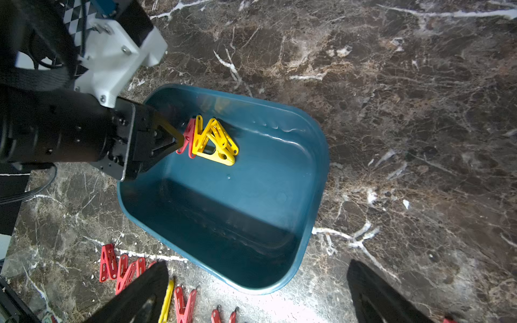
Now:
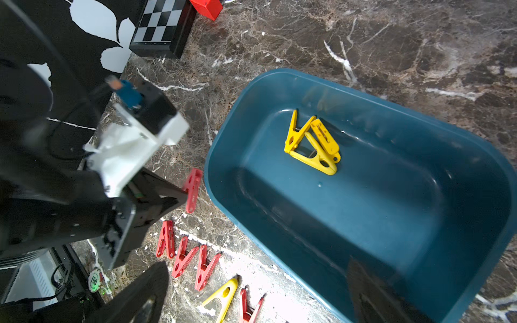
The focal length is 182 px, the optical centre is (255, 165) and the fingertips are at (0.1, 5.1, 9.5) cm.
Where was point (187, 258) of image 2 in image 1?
[127, 274]
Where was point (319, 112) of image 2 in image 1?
[216, 114]
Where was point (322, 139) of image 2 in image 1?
[217, 136]
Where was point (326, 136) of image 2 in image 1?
[219, 133]
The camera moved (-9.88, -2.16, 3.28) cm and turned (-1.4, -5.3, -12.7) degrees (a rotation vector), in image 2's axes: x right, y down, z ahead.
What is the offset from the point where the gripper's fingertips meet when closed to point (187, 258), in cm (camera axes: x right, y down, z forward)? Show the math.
In image 1: (127, 274)
Lens distortion: small
Without the rotation = (127, 274) rotated by (1.4, 5.3, 12.7) degrees = (134, 235)
Disparity in x = 134 − 187 = -53 px
Pixels from centre = 134 − 255 = -121 px
Depth = (focal length × move right − pixels from centre × move ahead) / disparity = (182 × (-9.88) − (-121) × 3.28) / (-53) = (-1798.16 − (-396.88)) / (-53) = -1401.28 / (-53) = 26.4 cm
Right of the camera ≈ -10.0 cm
Down from the camera ≈ 12.5 cm
Offset = (right, down, depth) − fingertips = (-10.0, 12.5, 26.4) − (0.1, 5.1, 9.5) = (-10.1, 7.4, 16.9) cm
Would closing now pinch that exact spot? no
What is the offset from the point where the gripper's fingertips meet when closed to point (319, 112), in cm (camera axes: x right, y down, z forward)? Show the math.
In image 1: (216, 114)
Lens distortion: small
Without the rotation = (216, 114) rotated by (1.4, 5.3, 12.7) degrees = (245, 104)
Disparity in x = 245 − 319 = -74 px
Pixels from centre = 245 − 255 = -10 px
Depth = (focal length × move right − pixels from centre × move ahead) / disparity = (182 × (-9.88) − (-10) × 3.28) / (-74) = (-1798.16 − (-32.8)) / (-74) = -1765.36 / (-74) = 23.9 cm
Right of the camera ≈ 8.4 cm
Down from the camera ≈ -6.5 cm
Offset = (right, down, depth) − fingertips = (8.4, -6.5, 23.9) − (0.1, 5.1, 9.5) = (8.3, -11.6, 14.4) cm
Would closing now pinch that exact spot? no
